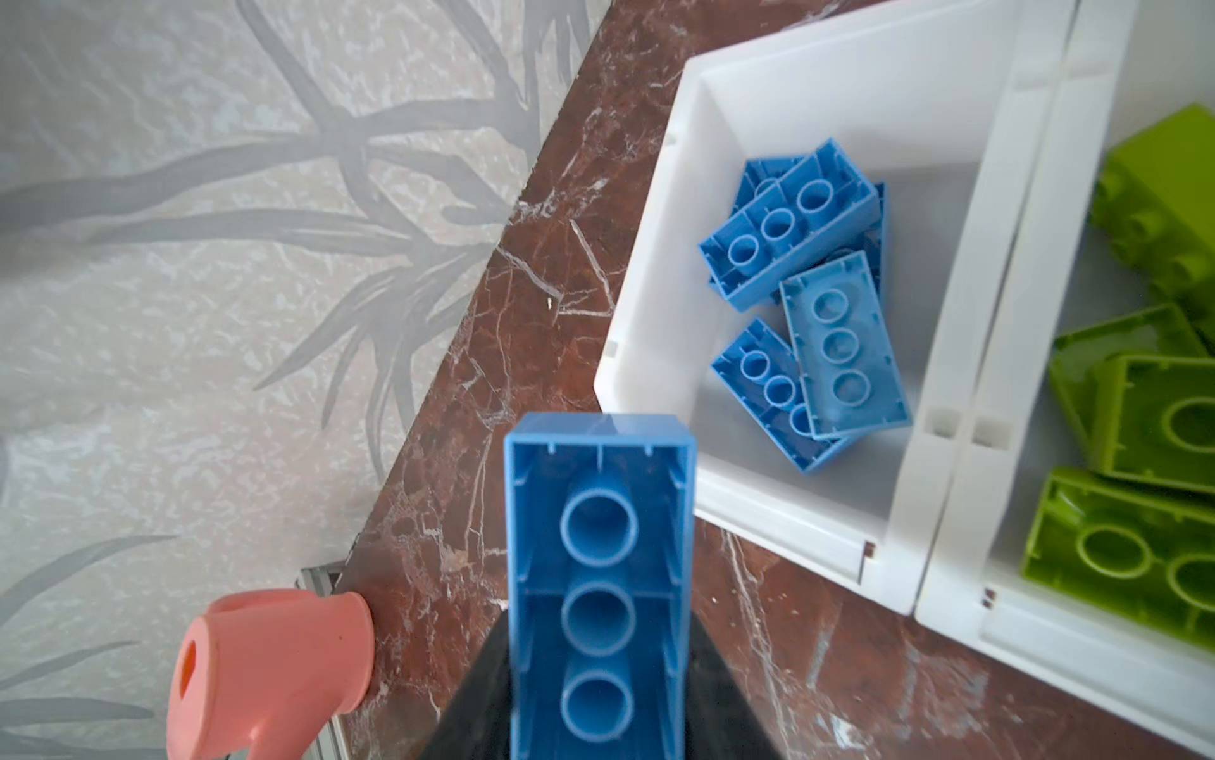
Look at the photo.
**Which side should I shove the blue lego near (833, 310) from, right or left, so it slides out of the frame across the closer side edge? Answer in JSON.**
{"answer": "left"}

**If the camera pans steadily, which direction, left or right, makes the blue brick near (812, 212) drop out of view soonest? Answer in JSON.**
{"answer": "left"}

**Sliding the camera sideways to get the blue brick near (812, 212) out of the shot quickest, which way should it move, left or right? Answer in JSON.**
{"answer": "left"}

